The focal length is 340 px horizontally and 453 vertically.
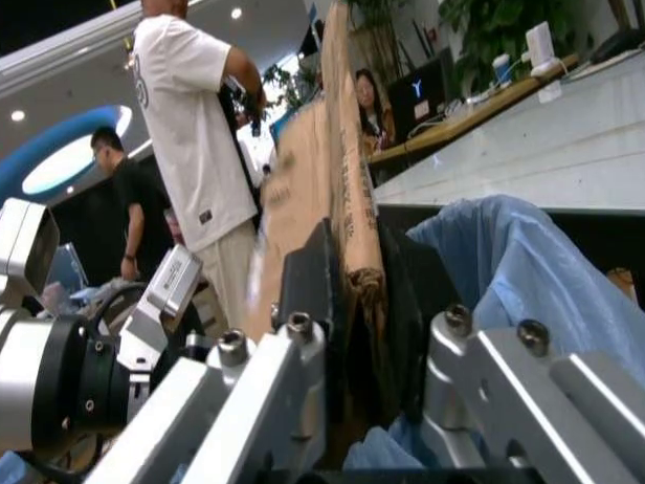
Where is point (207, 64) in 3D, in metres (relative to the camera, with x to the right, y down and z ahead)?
(-0.412, -0.479, 1.212)

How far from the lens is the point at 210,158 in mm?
1301

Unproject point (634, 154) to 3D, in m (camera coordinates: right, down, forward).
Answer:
(0.292, -0.061, 0.319)

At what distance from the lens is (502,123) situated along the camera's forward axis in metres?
0.799

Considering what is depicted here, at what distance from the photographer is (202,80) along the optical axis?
4.018 ft

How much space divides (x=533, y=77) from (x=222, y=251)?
1.475m

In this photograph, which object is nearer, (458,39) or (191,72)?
(191,72)

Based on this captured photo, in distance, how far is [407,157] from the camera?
70.60 inches

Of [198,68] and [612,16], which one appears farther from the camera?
[612,16]

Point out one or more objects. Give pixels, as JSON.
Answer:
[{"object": "cardboard", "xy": [349, 227]}]

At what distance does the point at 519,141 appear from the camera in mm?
564

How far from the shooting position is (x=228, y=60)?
3.990 feet

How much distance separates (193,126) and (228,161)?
16.2 cm

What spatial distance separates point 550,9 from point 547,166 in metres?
2.666

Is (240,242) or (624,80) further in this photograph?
(240,242)

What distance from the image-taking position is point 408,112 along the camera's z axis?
1.864m

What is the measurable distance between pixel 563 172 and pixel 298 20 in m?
4.825

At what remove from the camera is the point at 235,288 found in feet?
4.560
